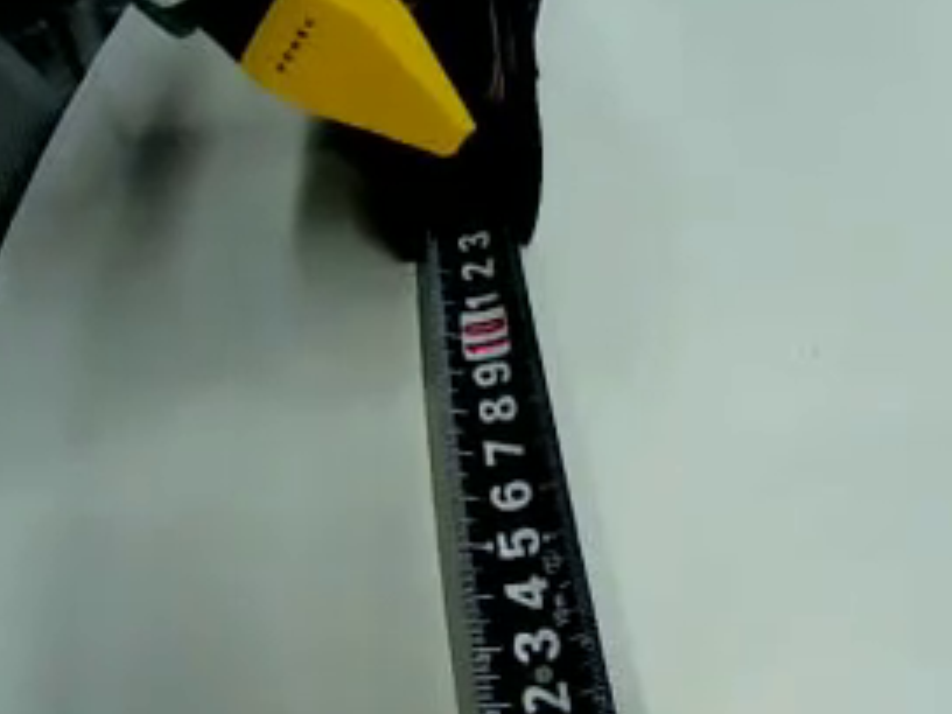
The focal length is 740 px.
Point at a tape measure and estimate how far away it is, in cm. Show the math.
Location: (519, 600)
Edges: (444, 540), (570, 513)
Span in pixels = sqrt((570 - 444)^2 + (540 - 513)^2) = 129 px
True span: about 2.4 cm
Depth = focal length * true span / span in pixels = 740 * 2.4 / 129 = 13.8 cm
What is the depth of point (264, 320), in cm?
18.2
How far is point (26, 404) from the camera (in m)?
0.170
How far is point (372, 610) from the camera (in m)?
0.142
